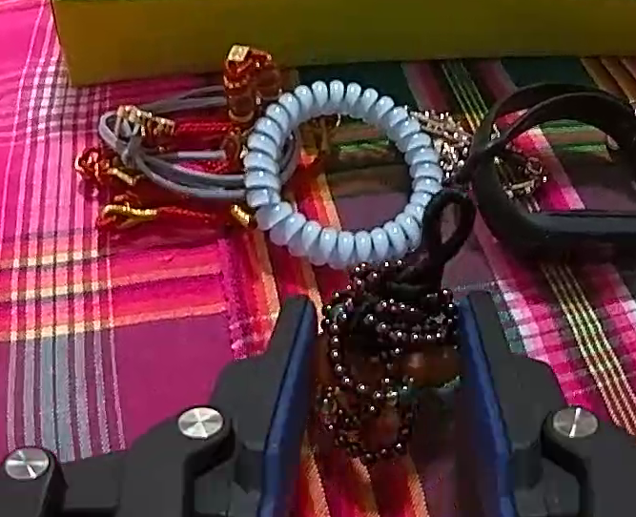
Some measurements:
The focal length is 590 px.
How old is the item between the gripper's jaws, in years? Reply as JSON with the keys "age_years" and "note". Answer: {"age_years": null, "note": "The photo can't show how old it is."}
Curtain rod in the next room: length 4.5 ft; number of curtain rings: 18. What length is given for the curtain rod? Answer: 4.5 ft
what is distance between point [465, 55] and point [4, 328]
Measure in centimeters. Number only. Answer: 17.2
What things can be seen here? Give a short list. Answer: Coiled pale blue band, dark beads, black strap, grey and red cords, yellow-green box, plaid cloth, gripper jaws
distance the shallow yellow-green box located at [394, 24] and point [425, 190]
Measure in centimeters. Number only. Answer: 6.0
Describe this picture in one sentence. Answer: A gripper's open jaws are around a bunch of dark beads on a colourful plaid cloth, with a pale blue coiled band, cords and a black strap nearby and a yellow-green box behind.
What's the additional depth of the shallow yellow-green box located at [394, 24] compared with point [4, 328] (centimeters)? Number only. Answer: 4.2
